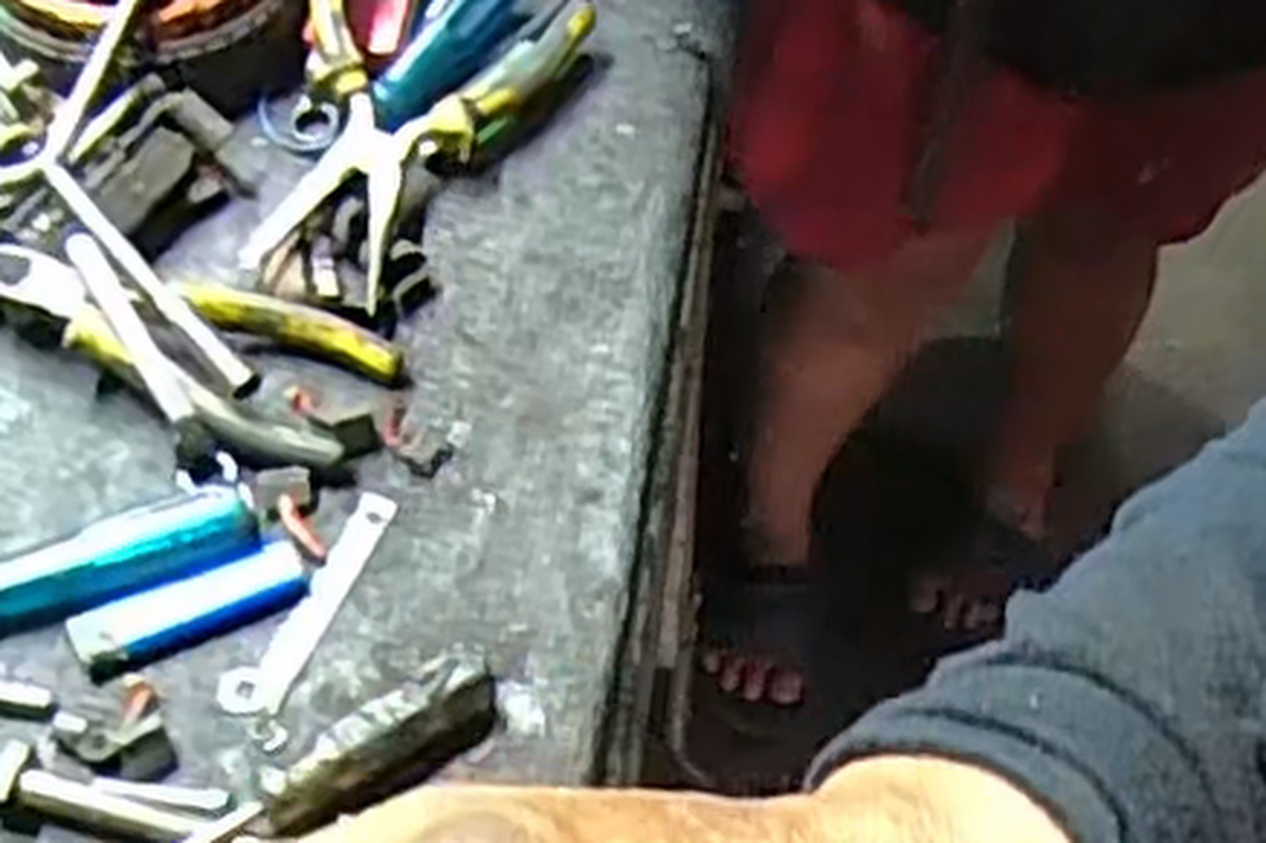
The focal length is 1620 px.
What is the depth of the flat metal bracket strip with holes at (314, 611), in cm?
57.8
